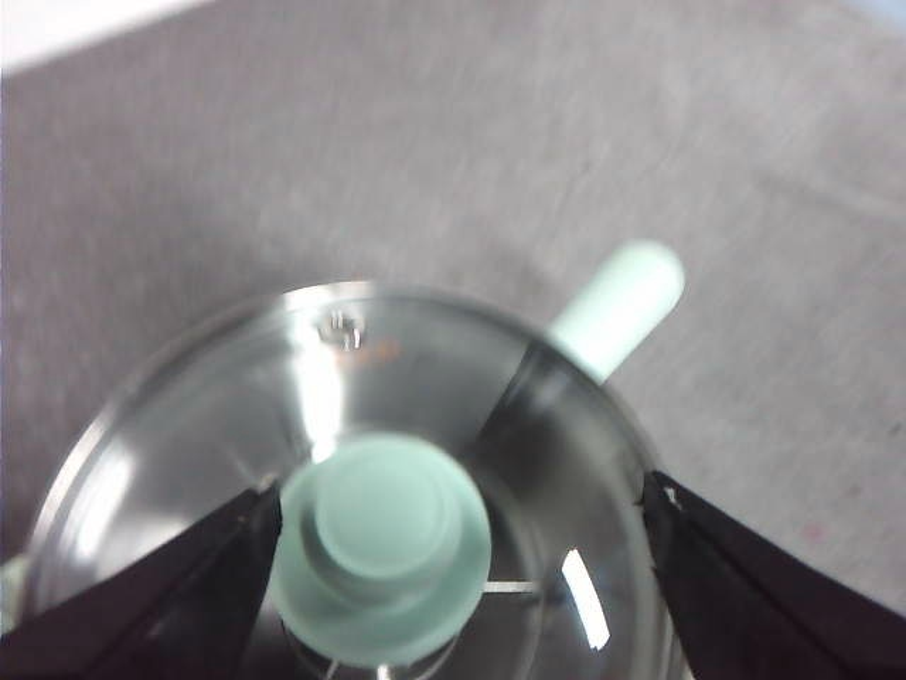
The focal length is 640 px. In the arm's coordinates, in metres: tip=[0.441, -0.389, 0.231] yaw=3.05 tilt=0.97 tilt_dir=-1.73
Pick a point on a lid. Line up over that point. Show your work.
Lid: at (288, 386)
Where the gripper would land: (464, 511)
Gap right in the picture ≈ -0.048 m
Gap up in the picture ≈ 0.053 m
Picture right, in the arm's axes = (cos(yaw), sin(yaw)) = (cos(3.05), sin(3.05)) = (-0.996, 0.091)
Picture up, in the arm's axes = (-sin(yaw), cos(yaw)) = (-0.091, -0.996)
Move = gap right × picture right + gap up × picture up = -0.048 × (-0.996, 0.091) + 0.053 × (-0.091, -0.996) = (0.043, -0.057) m
Target = tip + move = (0.441, -0.389) + (0.043, -0.057) = (0.484, -0.446) m
Length of the move = √(0.043² + (-0.057)²) = 0.071 m
Already lined up (within 0.02 m)? 0.071 ≥ 0.02, so no
